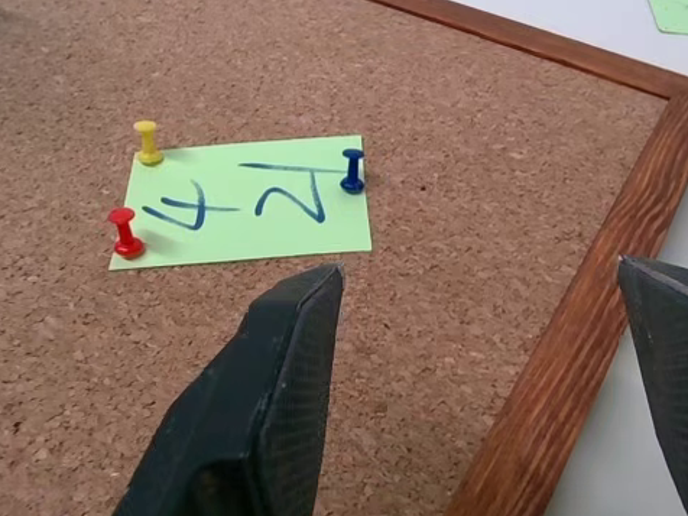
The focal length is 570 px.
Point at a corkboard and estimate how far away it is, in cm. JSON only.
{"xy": [113, 23], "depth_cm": 24.7}
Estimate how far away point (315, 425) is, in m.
0.09
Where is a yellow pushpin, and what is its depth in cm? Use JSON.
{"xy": [149, 155], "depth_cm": 18.6}
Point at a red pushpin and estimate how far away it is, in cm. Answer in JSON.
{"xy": [130, 247], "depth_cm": 16.0}
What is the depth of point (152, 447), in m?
0.06
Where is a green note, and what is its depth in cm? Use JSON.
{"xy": [242, 201], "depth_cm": 17.8}
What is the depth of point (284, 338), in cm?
7.4
